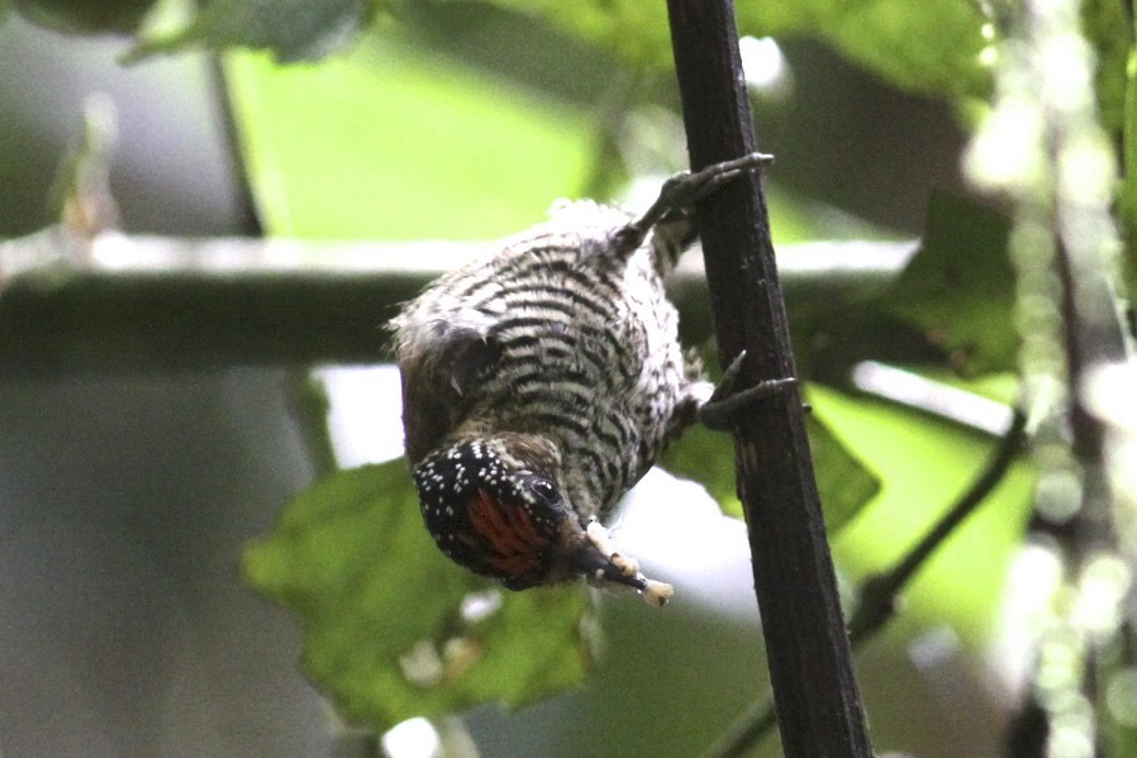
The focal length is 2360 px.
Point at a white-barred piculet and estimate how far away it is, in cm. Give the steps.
Location: (551, 389)
Edges: (475, 571), (684, 172)
Size in pixels = √((684 − 475)² + (571 − 172)²) = 450 px
Physical size ≈ 6.3 cm
Depth = focal length × physical size / size in pixels = 2360 × 6.3 / 450 = 33.0 cm
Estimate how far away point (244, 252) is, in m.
0.370
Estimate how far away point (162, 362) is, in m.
0.360
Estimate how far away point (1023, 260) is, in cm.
31.9
